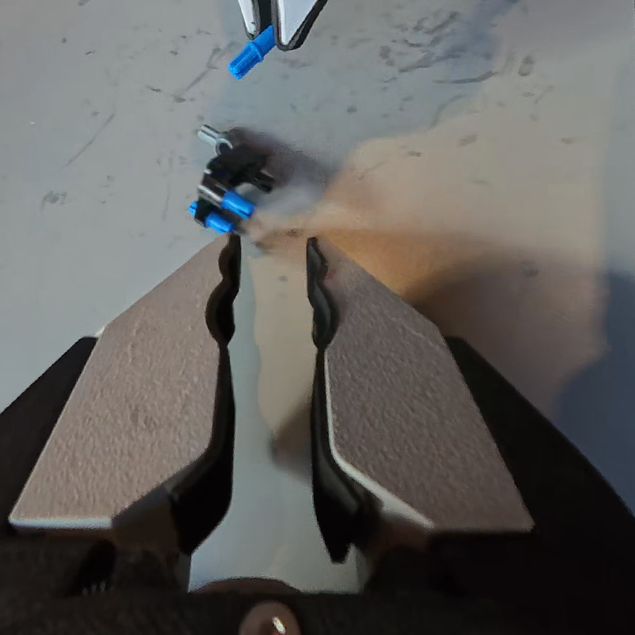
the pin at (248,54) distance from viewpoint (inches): 4.9
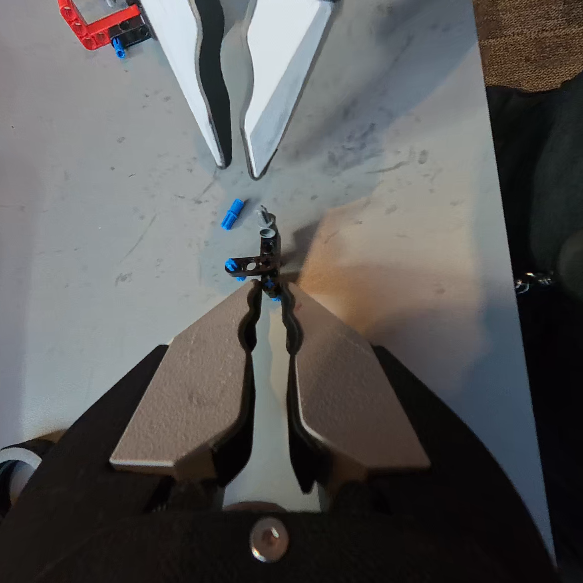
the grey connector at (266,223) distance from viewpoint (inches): 5.5
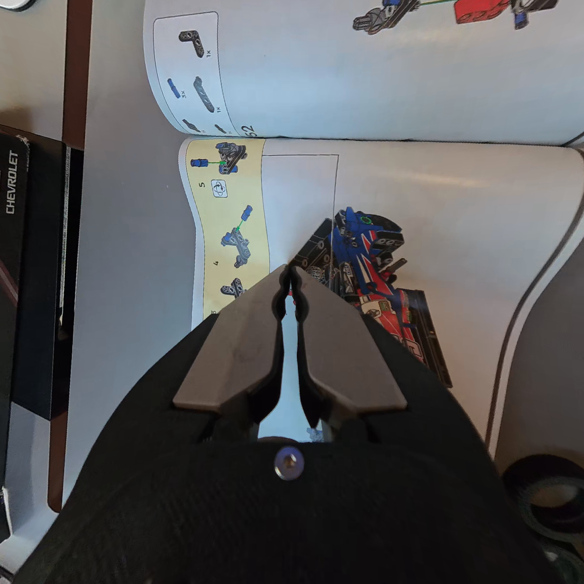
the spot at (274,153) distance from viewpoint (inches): 5.3
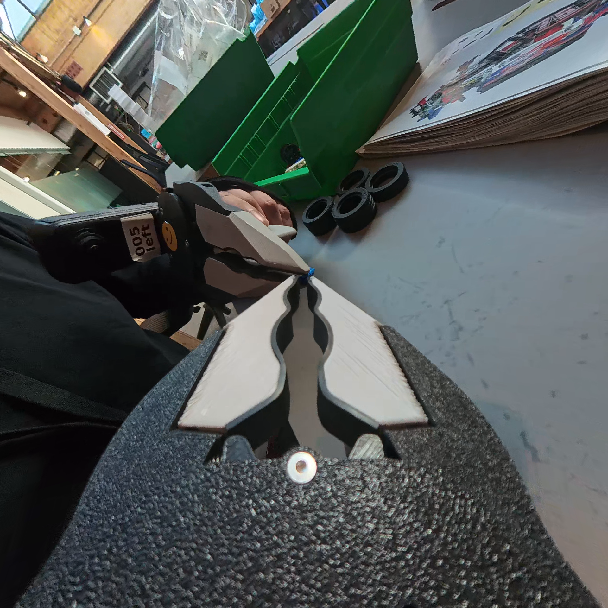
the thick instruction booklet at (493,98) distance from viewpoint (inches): 7.9
